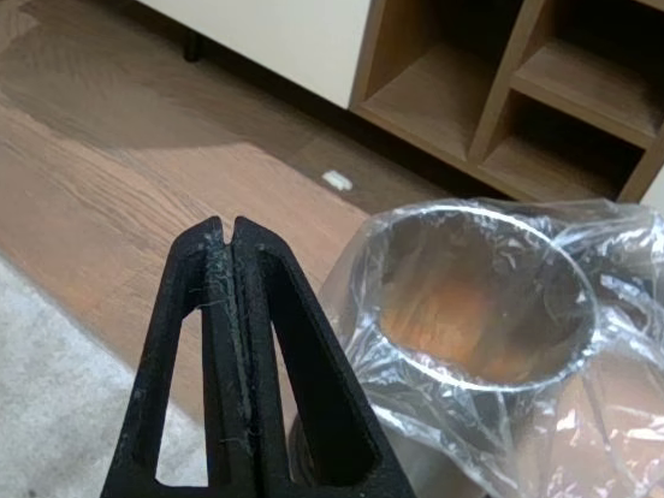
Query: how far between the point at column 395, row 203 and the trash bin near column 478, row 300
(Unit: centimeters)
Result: Approximately 42.7 cm.
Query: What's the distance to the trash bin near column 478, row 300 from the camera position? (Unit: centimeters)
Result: Depth: 80.9 cm.
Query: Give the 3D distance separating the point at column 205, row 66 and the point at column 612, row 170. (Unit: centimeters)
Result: The distance is about 69.8 cm.
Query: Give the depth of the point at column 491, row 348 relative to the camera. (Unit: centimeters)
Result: About 82.5 cm.
